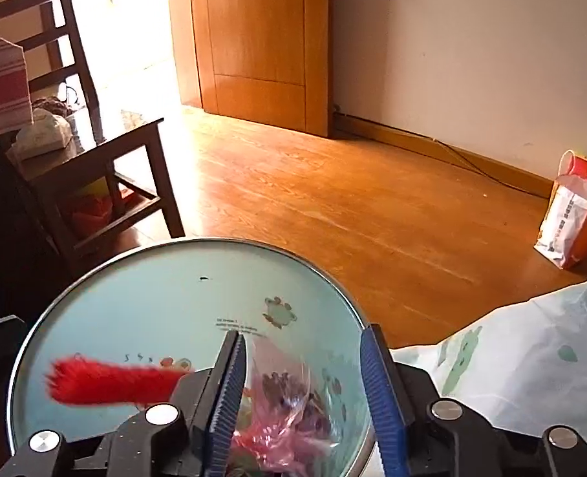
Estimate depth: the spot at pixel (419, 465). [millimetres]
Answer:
68 mm
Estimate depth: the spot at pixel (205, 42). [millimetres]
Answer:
1868 mm
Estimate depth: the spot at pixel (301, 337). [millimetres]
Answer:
298 mm
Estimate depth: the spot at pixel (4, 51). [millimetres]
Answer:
510 mm
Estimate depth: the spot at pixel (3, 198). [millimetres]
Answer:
824 mm
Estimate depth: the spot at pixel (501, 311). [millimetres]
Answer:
244 mm
